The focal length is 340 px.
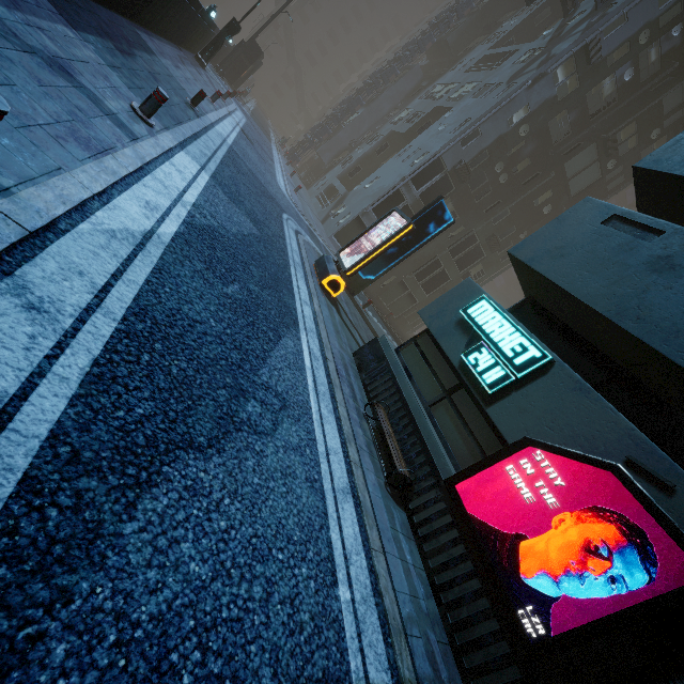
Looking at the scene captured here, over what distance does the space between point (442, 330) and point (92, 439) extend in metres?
6.86

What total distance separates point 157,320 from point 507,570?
5.22m

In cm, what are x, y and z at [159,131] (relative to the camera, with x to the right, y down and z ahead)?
(-357, -412, 670)

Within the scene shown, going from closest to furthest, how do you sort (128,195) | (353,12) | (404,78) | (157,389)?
(157,389) → (128,195) → (404,78) → (353,12)

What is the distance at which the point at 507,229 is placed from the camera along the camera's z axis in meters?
24.9

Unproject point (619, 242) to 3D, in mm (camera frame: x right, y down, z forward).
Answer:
(5246, -1890, 6469)

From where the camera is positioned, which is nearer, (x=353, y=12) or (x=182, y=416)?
(x=182, y=416)

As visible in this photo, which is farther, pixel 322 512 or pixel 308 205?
pixel 308 205

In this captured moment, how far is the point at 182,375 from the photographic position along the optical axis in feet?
10.4

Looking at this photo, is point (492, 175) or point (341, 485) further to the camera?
point (492, 175)

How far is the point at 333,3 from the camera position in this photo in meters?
66.1

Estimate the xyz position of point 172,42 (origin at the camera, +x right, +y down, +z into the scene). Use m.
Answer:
(-7.63, -13.50, 15.40)

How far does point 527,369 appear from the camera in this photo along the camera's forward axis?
5.87 metres

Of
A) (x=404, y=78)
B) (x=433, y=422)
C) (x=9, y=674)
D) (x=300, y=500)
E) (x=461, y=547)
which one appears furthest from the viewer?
(x=404, y=78)

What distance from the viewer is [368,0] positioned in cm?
6675

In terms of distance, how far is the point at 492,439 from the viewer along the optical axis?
598 centimetres

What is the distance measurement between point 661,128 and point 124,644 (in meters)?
34.3

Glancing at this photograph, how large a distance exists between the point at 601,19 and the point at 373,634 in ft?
94.8

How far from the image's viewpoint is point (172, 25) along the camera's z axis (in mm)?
13695

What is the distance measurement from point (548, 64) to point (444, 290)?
14.9m

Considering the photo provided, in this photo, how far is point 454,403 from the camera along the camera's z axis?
6750mm

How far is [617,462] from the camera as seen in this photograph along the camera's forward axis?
4488 mm

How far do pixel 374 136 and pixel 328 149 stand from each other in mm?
5316
